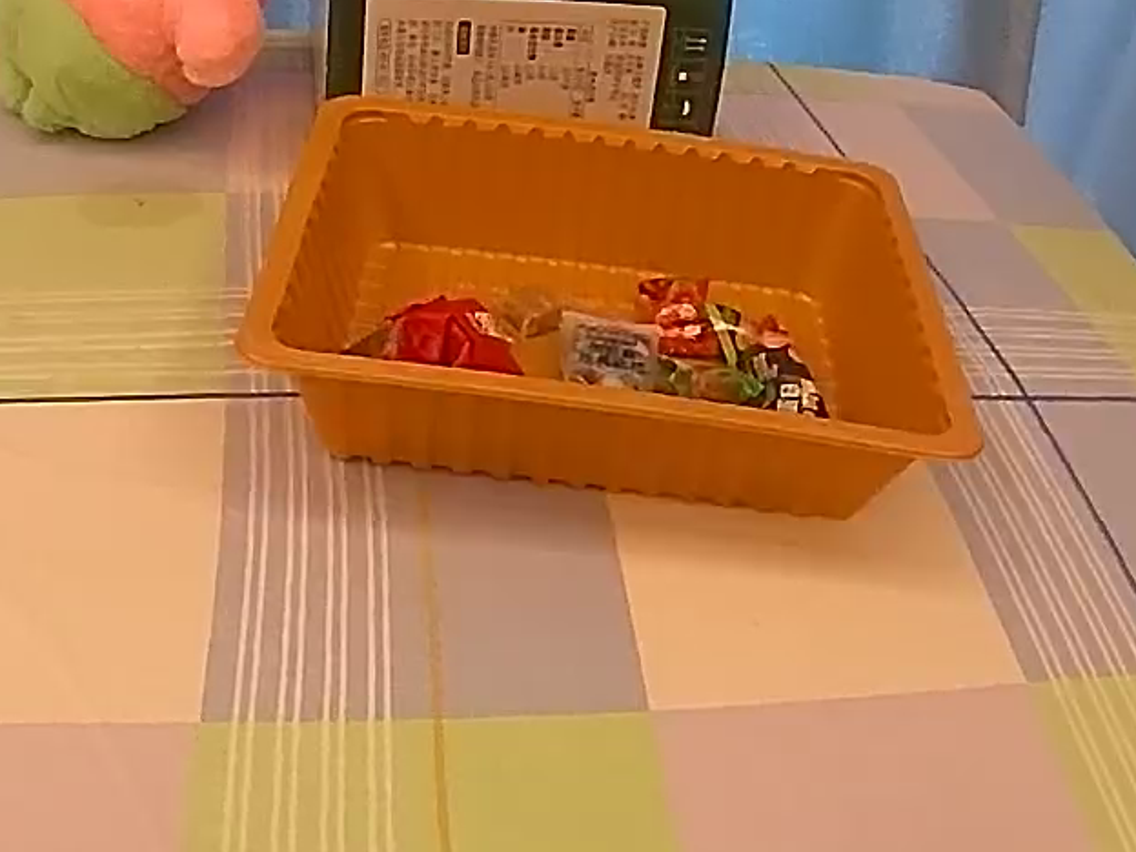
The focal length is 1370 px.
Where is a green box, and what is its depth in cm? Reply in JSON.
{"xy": [521, 53], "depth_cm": 64.8}
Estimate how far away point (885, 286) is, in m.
0.57
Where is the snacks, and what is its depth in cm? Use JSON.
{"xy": [612, 339], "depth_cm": 56.2}
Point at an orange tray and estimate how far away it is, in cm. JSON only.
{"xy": [339, 272], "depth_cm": 57.5}
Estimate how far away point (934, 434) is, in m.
0.49
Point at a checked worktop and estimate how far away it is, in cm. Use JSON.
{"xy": [11, 545], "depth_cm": 47.8}
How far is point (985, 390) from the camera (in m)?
0.61
